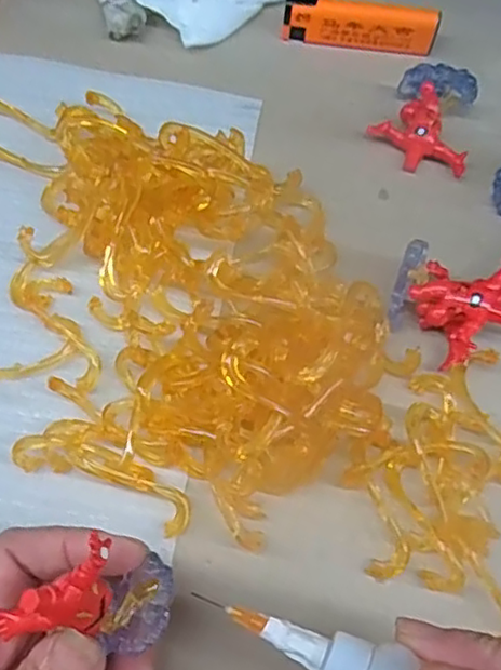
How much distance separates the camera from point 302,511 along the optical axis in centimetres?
28.9

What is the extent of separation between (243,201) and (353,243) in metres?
0.06

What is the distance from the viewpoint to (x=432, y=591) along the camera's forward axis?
27.2 centimetres

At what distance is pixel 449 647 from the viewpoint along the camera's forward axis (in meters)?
0.20

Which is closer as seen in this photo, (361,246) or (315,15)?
(361,246)

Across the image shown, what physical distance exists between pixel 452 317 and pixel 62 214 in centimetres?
18.3

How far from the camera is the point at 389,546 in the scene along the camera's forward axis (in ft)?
0.92

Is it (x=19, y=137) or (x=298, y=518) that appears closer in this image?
(x=298, y=518)

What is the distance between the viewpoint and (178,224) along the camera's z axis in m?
0.32

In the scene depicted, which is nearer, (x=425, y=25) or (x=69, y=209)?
(x=69, y=209)

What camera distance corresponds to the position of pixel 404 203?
0.35 m

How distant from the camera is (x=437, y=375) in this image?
309mm

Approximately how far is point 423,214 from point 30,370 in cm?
20.1

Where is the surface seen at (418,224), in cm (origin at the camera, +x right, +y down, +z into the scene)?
(8.1, -5.3, 34.5)

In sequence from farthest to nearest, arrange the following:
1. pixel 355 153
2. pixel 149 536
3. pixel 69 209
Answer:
pixel 355 153, pixel 69 209, pixel 149 536

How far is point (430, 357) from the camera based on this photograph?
0.32 meters

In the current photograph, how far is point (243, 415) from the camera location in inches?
10.74

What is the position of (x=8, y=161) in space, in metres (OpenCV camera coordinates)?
(-0.118, -0.084, 0.337)

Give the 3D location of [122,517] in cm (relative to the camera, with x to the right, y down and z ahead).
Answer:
(-5.3, 7.5, 28.2)

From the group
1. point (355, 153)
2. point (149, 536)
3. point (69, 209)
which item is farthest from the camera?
point (355, 153)

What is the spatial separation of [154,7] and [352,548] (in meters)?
0.29

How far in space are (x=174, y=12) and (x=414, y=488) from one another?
0.895 feet

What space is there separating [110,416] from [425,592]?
5.67 inches
